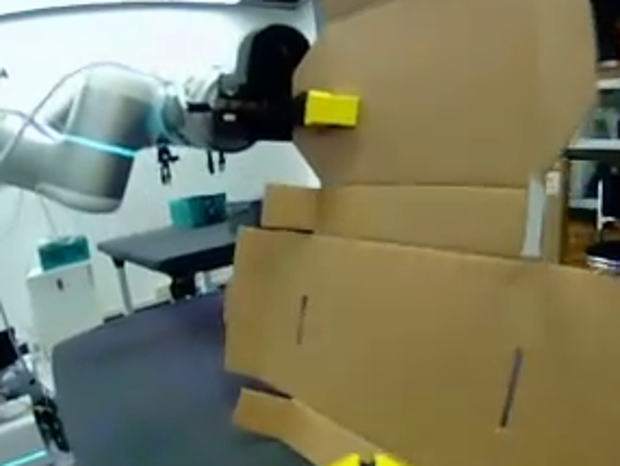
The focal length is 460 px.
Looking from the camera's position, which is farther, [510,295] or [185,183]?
[185,183]

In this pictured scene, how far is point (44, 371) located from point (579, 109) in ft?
9.275

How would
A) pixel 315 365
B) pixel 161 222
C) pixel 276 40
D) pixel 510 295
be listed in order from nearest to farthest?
1. pixel 510 295
2. pixel 315 365
3. pixel 276 40
4. pixel 161 222

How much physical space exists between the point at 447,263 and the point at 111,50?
3363 mm

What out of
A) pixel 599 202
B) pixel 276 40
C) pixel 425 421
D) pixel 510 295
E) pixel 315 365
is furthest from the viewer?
pixel 599 202

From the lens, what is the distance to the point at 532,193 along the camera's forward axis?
0.728ft

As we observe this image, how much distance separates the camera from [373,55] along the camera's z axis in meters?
0.313

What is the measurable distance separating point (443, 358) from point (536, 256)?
0.083 meters

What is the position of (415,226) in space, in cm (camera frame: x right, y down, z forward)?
(6.8, -0.5, 29.1)

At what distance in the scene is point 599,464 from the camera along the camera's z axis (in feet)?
0.542

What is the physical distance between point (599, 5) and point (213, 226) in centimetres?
292.1

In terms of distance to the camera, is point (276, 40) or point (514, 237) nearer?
point (514, 237)

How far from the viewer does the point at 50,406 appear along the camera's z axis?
4.786 ft

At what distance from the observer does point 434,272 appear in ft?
0.881

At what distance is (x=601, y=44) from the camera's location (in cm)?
205.9

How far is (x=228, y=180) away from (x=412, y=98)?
3328mm

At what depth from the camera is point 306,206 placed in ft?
1.226

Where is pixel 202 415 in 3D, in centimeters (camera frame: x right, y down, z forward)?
(-11.1, 17.8, 41.9)

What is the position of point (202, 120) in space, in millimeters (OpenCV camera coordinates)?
(-118, -123, 475)

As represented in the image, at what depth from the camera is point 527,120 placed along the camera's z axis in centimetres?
21.9

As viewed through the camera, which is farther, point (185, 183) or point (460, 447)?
point (185, 183)

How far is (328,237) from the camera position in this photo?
0.353 m

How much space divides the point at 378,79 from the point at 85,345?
0.610 m
